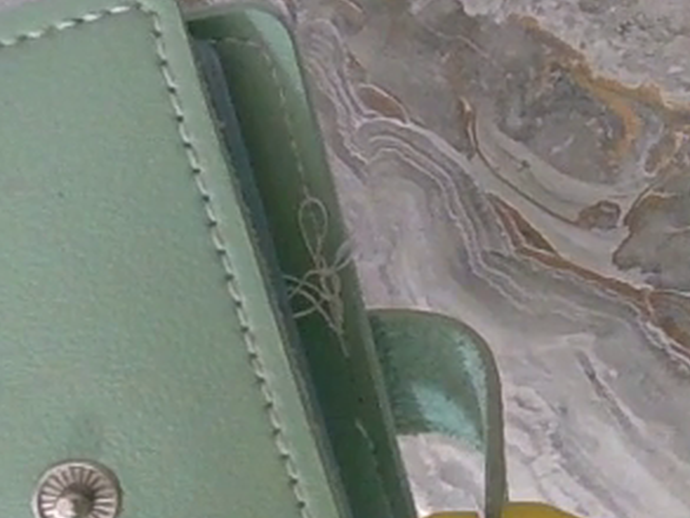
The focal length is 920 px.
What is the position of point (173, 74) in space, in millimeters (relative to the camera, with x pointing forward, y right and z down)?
(100, -18, -20)

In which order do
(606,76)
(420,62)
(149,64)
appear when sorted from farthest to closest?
(420,62) > (606,76) > (149,64)

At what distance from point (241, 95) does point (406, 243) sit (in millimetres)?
128

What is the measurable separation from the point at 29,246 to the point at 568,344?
5.35 inches

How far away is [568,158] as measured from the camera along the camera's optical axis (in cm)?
20.7

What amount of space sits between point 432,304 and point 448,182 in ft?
0.100

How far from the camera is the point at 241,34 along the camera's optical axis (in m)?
0.105

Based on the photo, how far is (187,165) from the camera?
0.330 ft

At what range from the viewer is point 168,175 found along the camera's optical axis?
101 mm

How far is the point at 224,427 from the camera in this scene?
10.3cm

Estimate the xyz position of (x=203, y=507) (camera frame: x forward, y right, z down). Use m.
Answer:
(0.105, -0.015, 0.027)

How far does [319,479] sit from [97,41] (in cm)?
5.3

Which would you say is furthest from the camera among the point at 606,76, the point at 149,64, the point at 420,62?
the point at 420,62

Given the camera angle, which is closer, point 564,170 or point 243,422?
point 243,422

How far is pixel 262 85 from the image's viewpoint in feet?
0.350

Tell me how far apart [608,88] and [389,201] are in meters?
0.063

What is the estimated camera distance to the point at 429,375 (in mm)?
117

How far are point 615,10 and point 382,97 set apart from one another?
0.064 m

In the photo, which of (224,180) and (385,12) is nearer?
(224,180)

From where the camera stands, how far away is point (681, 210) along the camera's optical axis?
0.631 feet

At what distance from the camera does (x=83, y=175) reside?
0.334 feet

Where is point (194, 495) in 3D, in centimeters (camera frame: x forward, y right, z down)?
(10.5, -1.6, 2.6)

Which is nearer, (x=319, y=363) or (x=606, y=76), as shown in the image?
(x=319, y=363)
